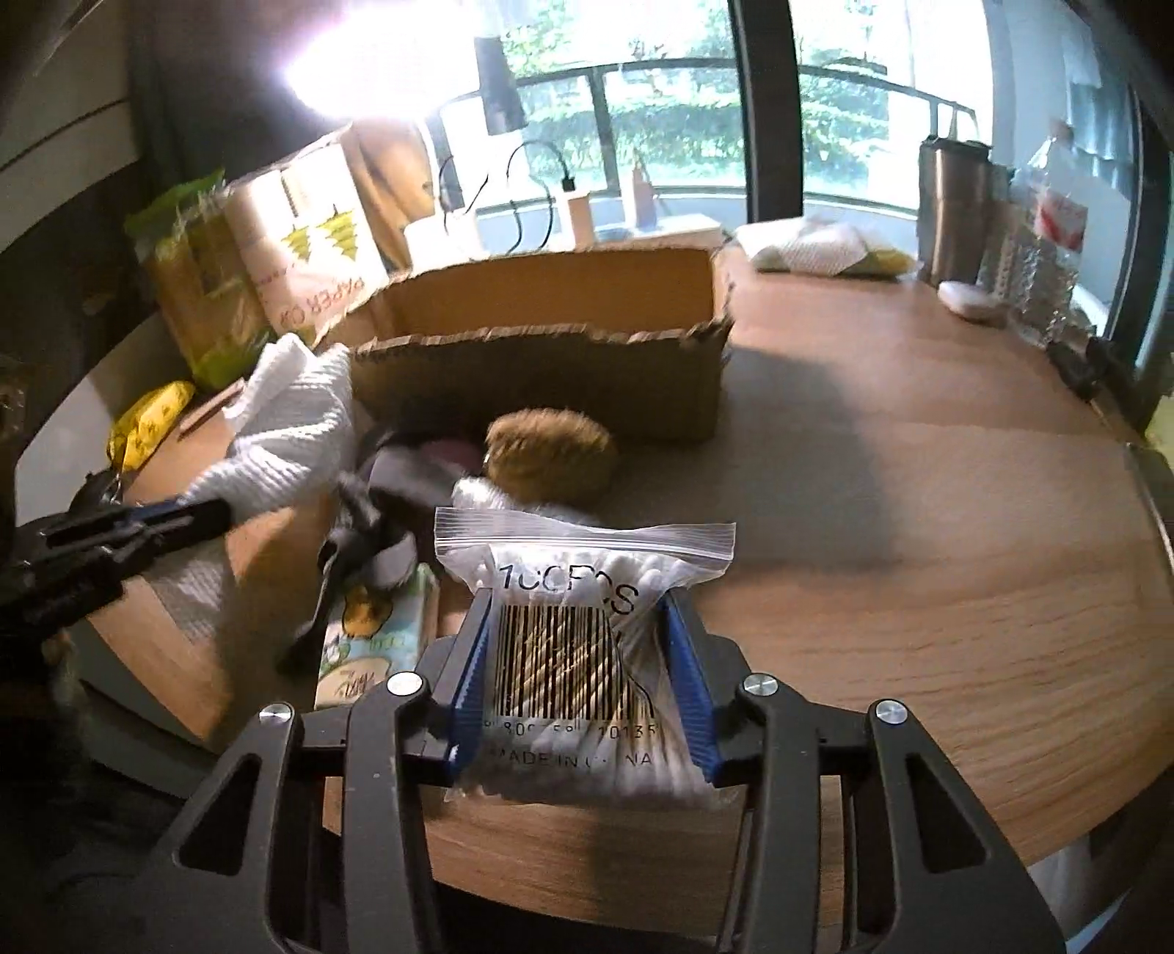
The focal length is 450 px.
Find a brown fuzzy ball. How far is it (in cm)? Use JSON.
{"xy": [551, 456], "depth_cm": 16.8}
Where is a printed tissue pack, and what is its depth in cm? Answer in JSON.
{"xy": [375, 639], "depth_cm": 15.2}
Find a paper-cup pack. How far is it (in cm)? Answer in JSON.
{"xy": [309, 250], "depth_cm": 36.3}
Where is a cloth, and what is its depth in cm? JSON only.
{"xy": [294, 426], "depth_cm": 19.0}
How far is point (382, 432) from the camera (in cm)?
22.5
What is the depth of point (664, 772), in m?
0.084
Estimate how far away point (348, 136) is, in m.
0.387
